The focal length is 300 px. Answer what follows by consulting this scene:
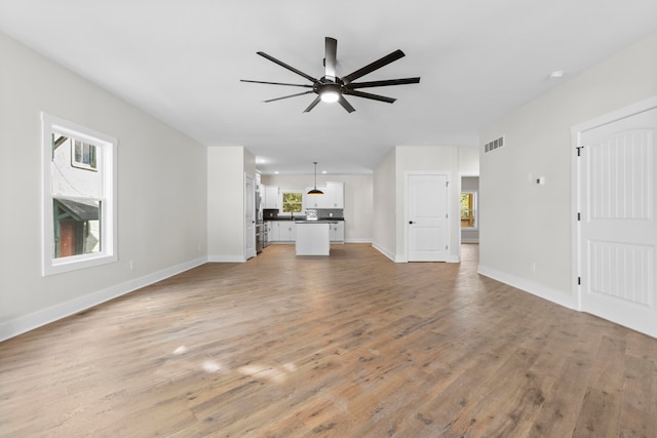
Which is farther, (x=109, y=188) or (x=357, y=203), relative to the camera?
(x=357, y=203)

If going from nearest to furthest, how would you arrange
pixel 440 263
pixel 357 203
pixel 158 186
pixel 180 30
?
pixel 180 30, pixel 158 186, pixel 440 263, pixel 357 203

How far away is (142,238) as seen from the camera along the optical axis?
15.0 ft

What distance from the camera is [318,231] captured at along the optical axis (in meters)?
8.24

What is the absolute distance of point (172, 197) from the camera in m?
5.48

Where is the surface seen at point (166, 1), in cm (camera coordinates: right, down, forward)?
(-123, -165, 225)

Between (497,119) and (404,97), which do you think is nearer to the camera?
(404,97)

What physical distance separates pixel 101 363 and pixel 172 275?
3459mm

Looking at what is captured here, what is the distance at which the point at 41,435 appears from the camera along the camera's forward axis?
56.5 inches

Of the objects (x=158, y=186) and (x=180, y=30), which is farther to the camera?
(x=158, y=186)

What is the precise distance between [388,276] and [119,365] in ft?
13.5

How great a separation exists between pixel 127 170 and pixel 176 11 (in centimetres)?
268

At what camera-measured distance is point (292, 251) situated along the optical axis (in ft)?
30.0

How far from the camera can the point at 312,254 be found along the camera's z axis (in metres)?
8.29

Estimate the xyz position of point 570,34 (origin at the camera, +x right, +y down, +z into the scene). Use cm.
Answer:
(217, -166, 265)

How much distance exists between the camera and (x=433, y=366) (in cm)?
209

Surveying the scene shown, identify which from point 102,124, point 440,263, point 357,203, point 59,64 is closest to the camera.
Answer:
point 59,64

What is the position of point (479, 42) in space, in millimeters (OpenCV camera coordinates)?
(1426, -1663, 2783)

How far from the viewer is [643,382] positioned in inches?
74.8

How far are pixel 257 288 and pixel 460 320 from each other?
279cm

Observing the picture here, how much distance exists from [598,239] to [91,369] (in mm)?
4783

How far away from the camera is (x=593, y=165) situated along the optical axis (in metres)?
3.25

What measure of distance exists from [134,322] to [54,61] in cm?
286
